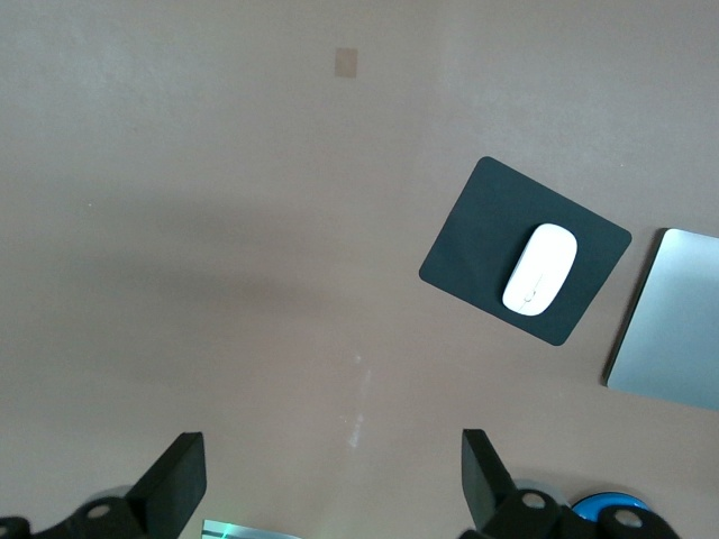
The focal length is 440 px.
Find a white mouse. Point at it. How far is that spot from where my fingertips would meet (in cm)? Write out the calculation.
Where the fingertips would meet: at (335, 438), depth ≈ 16.4 cm
White mouse: at (545, 263), depth ≈ 49.8 cm
Ahead = object depth − fingertip depth = 49.8 − 16.4 = 33.4 cm
Right of the fingertips ≈ 22.0 cm
Down from the fingertips ≈ -7.5 cm
Distance = √(ahead² + right² + down²) = √(33.4² + 22.0² + (-7.5)²) = 40.7 cm
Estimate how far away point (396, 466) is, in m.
0.60
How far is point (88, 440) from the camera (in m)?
0.60
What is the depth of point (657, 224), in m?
0.51
